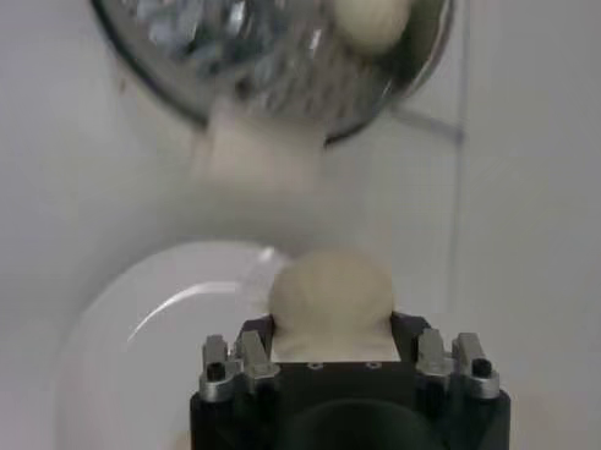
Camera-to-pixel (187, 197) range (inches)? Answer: about 18.2 inches
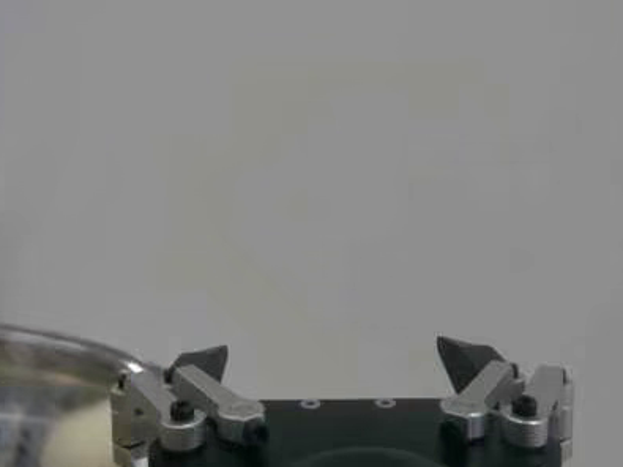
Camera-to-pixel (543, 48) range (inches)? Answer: about 22.3 inches
